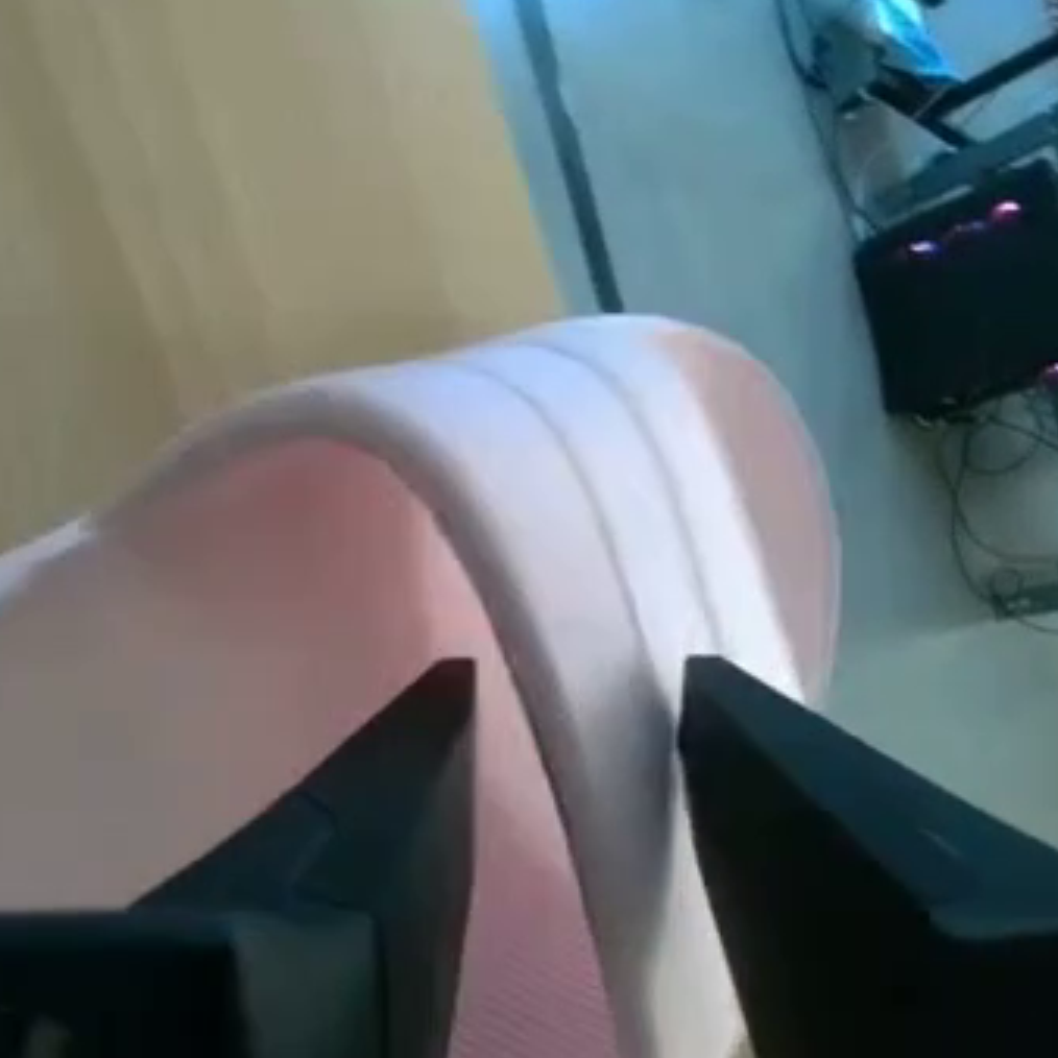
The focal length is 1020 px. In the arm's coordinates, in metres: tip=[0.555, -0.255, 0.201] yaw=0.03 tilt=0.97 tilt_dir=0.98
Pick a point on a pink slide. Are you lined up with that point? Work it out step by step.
Pink slide: at (530, 505)
Where the gripper would land if it went straight down: (600, 697)
Offset right in the image ≈ -0.012 m
Offset up in the image ≈ 0.018 m
Image right, in the arm's axes = (cos(yaw), sin(yaw)) = (cos(0.03), sin(0.03)) = (1.000, 0.030)
Image up, in the arm's axes = (-sin(yaw), cos(yaw)) = (-0.030, 1.000)
Move = offset right × image right + offset up × image up = -0.012 × (1.000, 0.030) + 0.018 × (-0.030, 1.000) = (-0.013, 0.018) m
Goal = tip + move = (0.555, -0.255) + (-0.013, 0.018) = (0.542, -0.237) m
Length of the move = √((-0.013)² + 0.018²) = 0.022 m
Lined up (within 0.02 m)? 0.022 ≥ 0.02, so no
